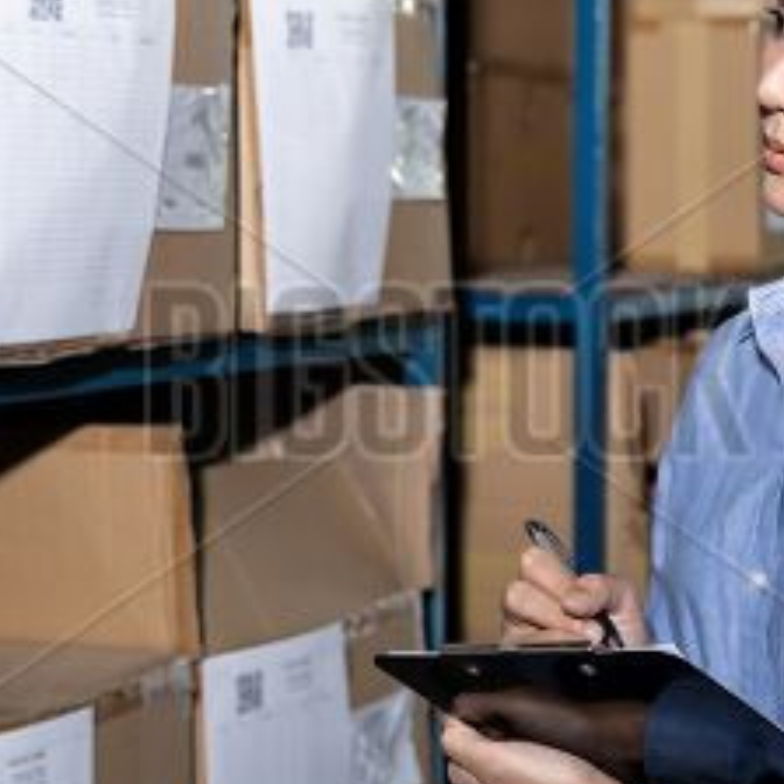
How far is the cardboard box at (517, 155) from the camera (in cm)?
291.8
